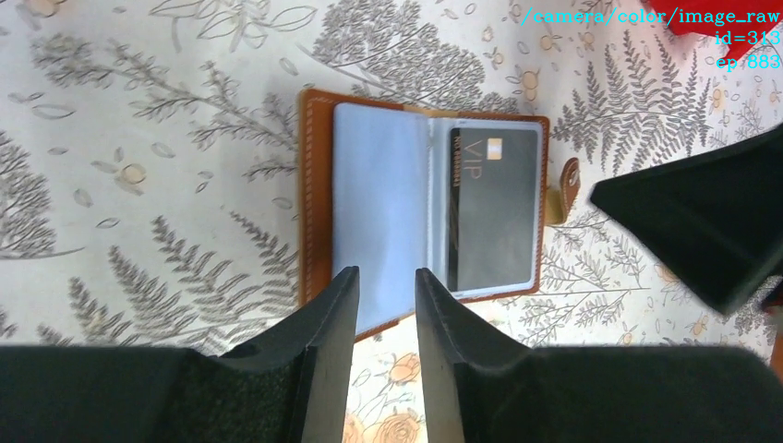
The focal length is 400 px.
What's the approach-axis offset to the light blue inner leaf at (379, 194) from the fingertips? About 1.3 inches, forward only.
